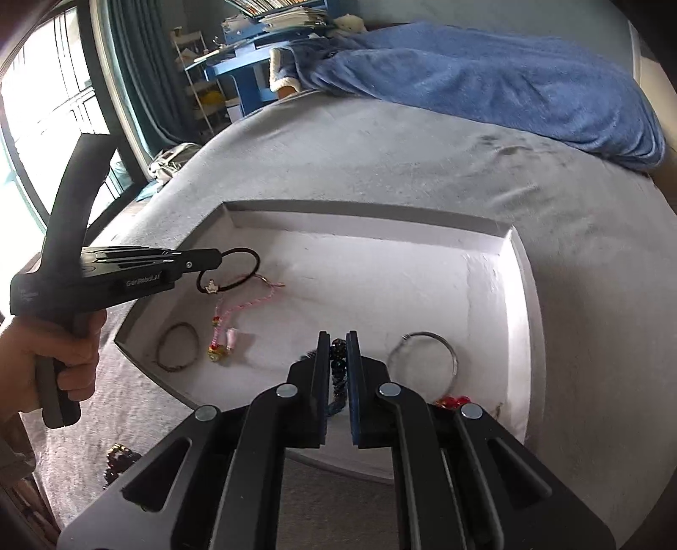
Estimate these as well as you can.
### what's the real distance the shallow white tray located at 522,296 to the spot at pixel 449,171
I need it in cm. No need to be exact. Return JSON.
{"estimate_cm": 23}

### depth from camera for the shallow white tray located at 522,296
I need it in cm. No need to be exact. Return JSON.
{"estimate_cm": 15}

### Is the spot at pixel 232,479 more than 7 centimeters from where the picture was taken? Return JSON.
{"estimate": false}

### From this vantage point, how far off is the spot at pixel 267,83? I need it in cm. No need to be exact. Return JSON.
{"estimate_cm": 148}

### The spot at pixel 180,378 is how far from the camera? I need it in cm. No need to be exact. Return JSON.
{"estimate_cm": 17}

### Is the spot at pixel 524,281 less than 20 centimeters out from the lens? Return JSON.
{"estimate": true}

